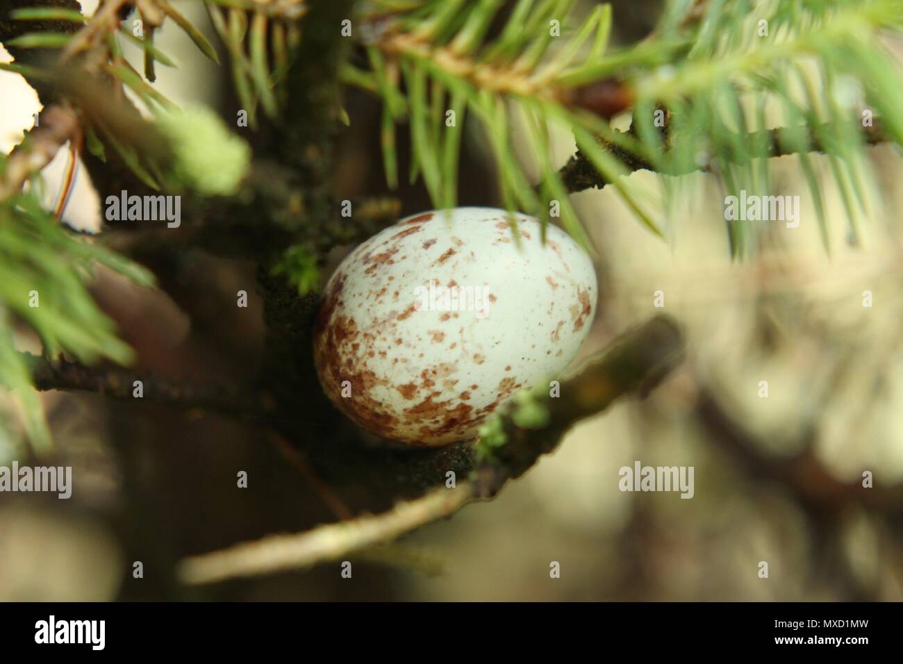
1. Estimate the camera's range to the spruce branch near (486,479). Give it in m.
approx. 0.061 m
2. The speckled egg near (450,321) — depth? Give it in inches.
approx. 2.6 in
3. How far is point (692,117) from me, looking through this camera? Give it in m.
approx. 0.045 m
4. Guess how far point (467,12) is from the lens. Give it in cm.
approx. 4.9 cm
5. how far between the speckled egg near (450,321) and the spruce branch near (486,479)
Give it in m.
approx. 0.010 m
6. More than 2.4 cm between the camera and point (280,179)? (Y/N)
Y
